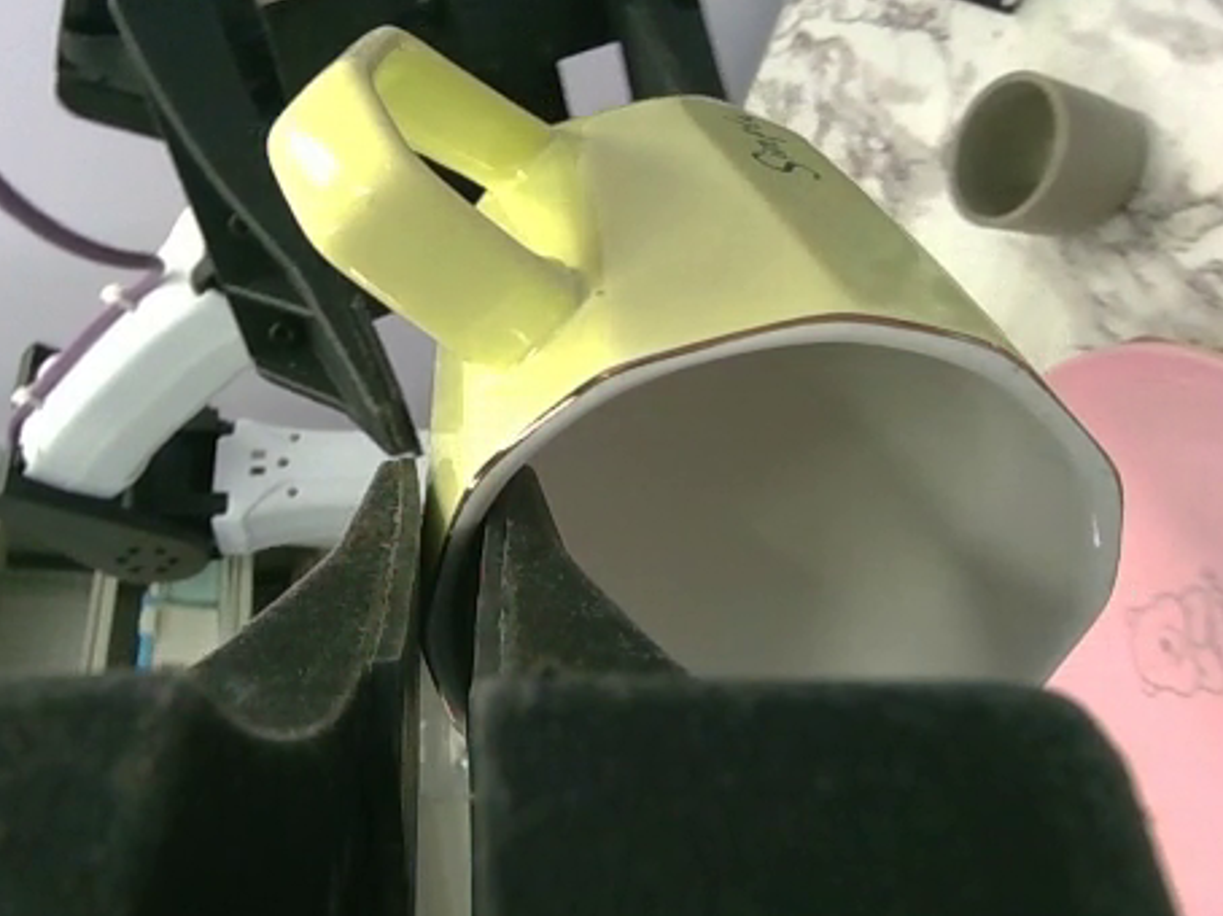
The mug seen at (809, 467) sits 17.1 cm from the camera.
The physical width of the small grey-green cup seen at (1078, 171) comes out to 7.6 cm.
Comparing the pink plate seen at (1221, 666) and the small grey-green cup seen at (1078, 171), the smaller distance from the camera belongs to the pink plate.
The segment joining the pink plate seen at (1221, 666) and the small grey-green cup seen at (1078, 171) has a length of 19.3 cm.
